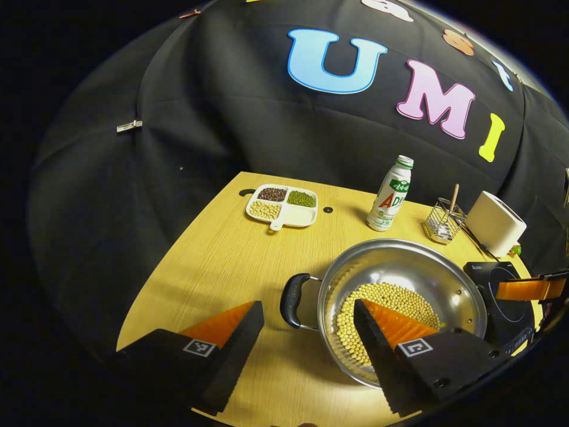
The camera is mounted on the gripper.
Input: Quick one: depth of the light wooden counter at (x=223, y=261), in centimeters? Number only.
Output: 29.5
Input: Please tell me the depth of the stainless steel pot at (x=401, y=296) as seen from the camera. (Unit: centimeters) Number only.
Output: 24.6
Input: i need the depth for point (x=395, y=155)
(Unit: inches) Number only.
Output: 22.6
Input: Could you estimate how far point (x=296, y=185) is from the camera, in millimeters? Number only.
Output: 571
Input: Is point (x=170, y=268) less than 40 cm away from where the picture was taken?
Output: yes
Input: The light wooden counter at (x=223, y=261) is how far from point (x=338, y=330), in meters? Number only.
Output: 0.213
